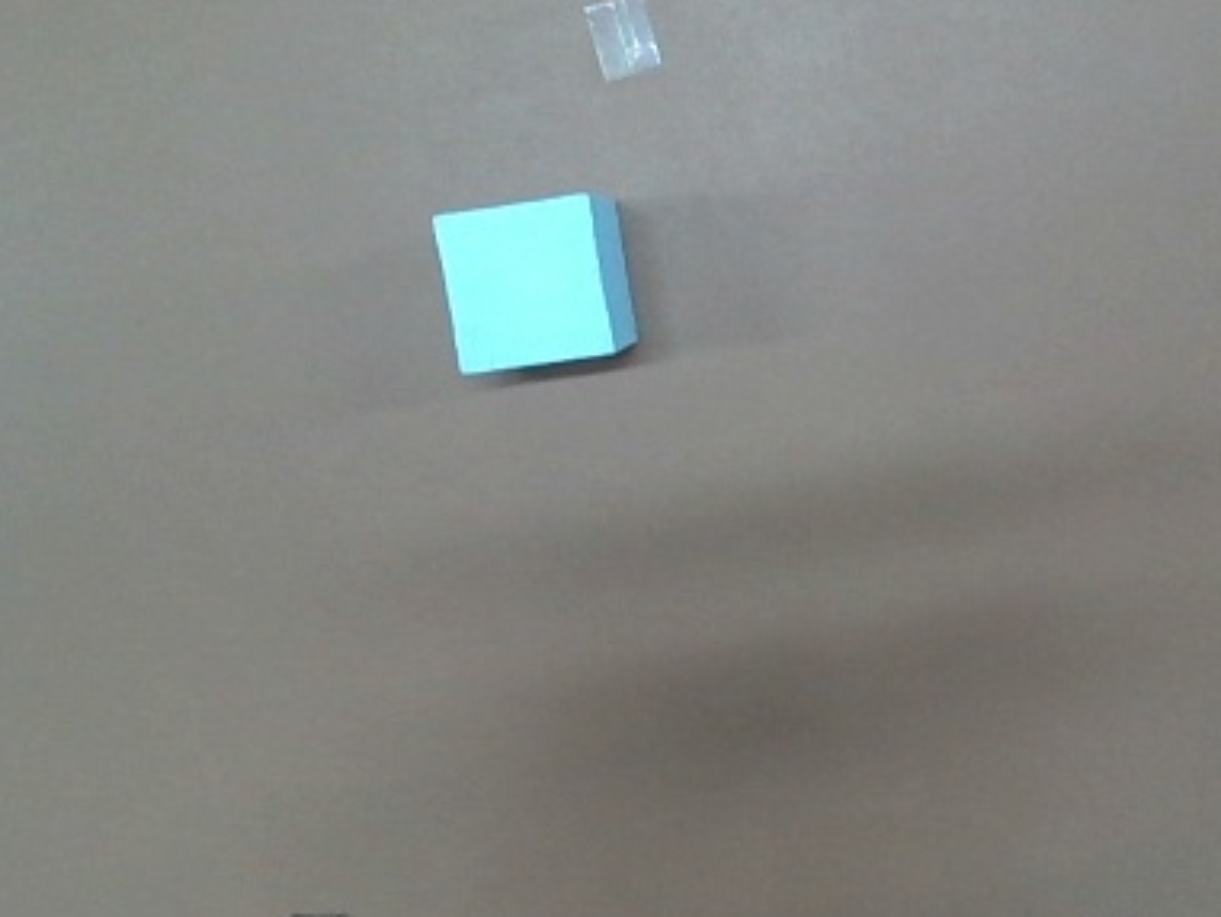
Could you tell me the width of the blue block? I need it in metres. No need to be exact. 0.06 m
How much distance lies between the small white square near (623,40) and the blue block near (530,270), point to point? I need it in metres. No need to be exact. 0.10 m
